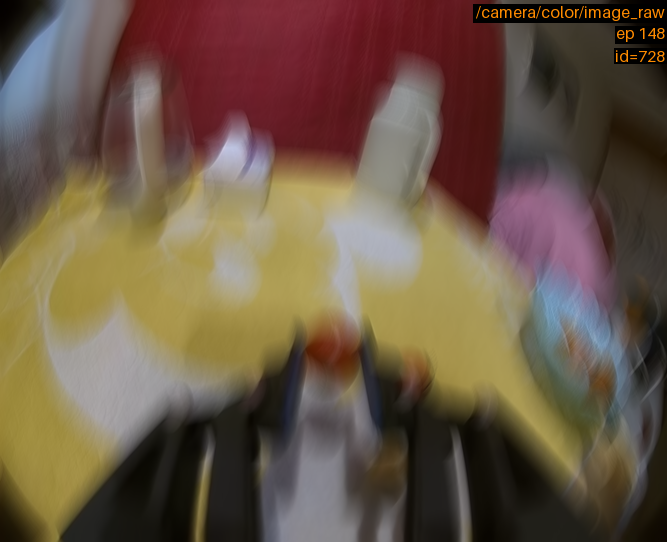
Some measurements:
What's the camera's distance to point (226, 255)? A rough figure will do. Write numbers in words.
two hundred forty-one millimetres

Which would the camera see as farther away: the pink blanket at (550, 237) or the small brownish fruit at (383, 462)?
the pink blanket

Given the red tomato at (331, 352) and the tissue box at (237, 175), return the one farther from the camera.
the tissue box

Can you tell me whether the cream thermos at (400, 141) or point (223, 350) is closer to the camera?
point (223, 350)

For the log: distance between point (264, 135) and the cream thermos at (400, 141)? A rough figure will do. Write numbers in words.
five hundred seventy-one millimetres

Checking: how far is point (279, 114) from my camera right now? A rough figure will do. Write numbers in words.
seven hundred twenty-three millimetres

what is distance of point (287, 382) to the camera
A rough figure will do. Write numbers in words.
eighty-three millimetres

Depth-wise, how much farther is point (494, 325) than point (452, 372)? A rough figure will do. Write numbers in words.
fifty-eight millimetres

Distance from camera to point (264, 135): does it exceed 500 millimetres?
yep

